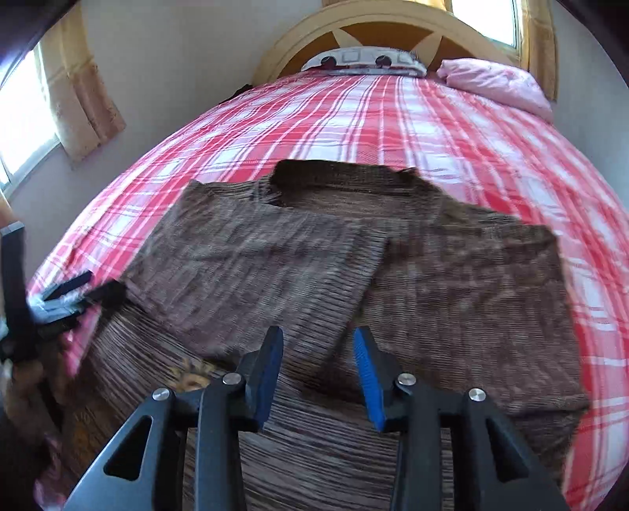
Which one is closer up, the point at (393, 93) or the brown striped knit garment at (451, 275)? Weighing the point at (393, 93) against the brown striped knit garment at (451, 275) for camera distance, the nearer is the brown striped knit garment at (451, 275).
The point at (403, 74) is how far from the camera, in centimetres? In camera coordinates, the point at (403, 74) has a depth of 82 centimetres.
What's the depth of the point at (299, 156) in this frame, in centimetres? The range from the camera to the point at (299, 156) is 31 centimetres.
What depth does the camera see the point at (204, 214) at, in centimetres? Relative to the camera, the point at (204, 214) sits at a depth of 25 centimetres.
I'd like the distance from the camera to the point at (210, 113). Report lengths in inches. Seen from the camera, the point at (210, 113) lies at a depth of 30 inches.
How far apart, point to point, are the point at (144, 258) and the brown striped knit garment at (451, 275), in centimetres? The brown striped knit garment at (451, 275) lies at a distance from the point at (144, 258) of about 30 centimetres.
